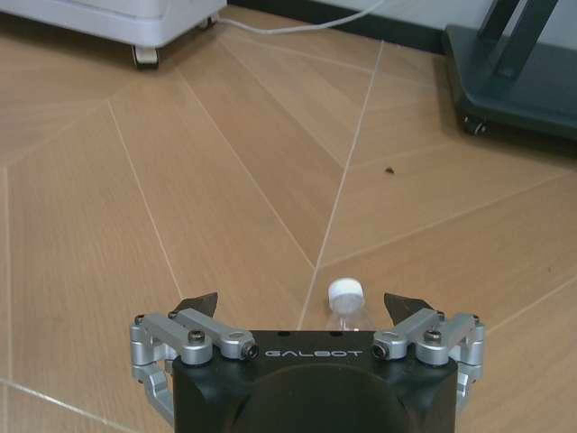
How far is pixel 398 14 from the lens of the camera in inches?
36.07

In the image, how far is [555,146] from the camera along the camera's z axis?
0.66 m

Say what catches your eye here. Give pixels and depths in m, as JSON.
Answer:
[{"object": "bottle", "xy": [346, 302], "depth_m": 0.324}]

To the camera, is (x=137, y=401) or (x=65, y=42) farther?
(x=65, y=42)

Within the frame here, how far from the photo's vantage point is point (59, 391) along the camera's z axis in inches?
10.90

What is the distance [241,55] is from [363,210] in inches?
20.01

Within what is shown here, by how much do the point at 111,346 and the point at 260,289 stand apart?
0.14 meters

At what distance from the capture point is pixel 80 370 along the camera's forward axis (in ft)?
0.95

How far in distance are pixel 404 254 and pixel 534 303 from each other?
0.15 metres

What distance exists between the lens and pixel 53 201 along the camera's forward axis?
0.41 m

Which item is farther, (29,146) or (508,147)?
(508,147)

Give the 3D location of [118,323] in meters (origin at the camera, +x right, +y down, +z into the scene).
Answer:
(-0.151, 0.095, 0.320)

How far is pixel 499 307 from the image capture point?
38.3 cm

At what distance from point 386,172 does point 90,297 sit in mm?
417

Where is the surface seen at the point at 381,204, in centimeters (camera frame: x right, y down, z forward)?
(13.2, -2.0, 47.9)

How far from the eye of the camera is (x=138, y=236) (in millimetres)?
390

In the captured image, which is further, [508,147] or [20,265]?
[508,147]

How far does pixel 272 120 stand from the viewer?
600 mm
